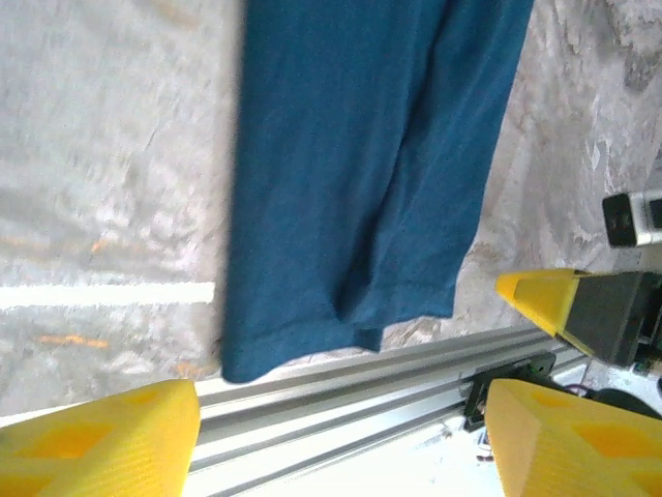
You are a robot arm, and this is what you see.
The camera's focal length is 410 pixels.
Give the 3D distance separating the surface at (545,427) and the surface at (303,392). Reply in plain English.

In the real scene, the surface at (545,427) and the surface at (303,392) are separated by 216 millimetres, point to point.

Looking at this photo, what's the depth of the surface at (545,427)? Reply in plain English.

Relative to the camera, the surface at (545,427) sits at a depth of 68 millimetres.

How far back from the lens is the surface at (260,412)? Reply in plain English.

The distance between the lens and the surface at (260,412) is 247 millimetres.

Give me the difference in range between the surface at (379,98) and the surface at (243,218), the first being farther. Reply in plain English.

The offset in depth of the surface at (379,98) relative to the surface at (243,218) is 31 millimetres.

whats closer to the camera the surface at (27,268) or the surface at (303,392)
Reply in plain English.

Of the surface at (303,392) and the surface at (27,268), the one nearer the lens is the surface at (27,268).

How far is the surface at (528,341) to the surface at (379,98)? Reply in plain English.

Between the surface at (528,341) and the surface at (379,98), the distance is 396 millimetres.

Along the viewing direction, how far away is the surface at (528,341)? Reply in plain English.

The camera is separated from the surface at (528,341) by 495 millimetres.

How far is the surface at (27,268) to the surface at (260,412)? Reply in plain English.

The surface at (27,268) and the surface at (260,412) sit about 150 millimetres from each other.

